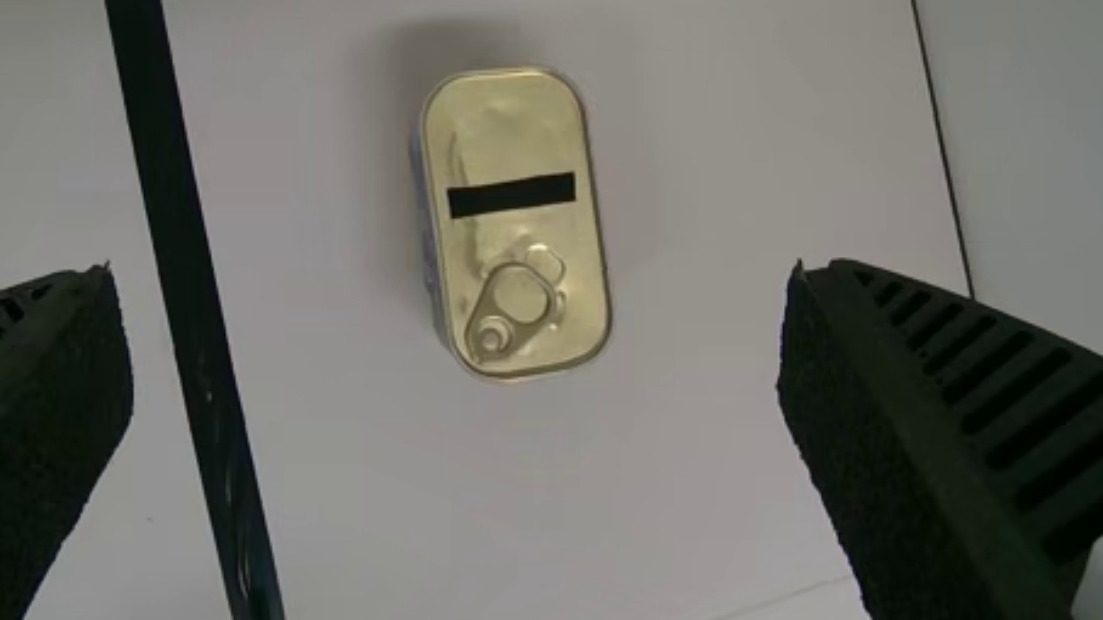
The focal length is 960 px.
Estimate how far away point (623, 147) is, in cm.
37.3
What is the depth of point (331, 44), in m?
0.348
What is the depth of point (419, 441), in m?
0.347
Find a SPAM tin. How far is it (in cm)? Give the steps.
Location: (523, 122)
Opposite edges: (493, 69), (529, 375)
Apparent size = sqrt((529 - 493)^2 + (375 - 69)^2) = 308 px
True size: about 10.1 cm
Depth = focal length * true size / apparent size = 960 * 10.1 / 308 = 31.5 cm
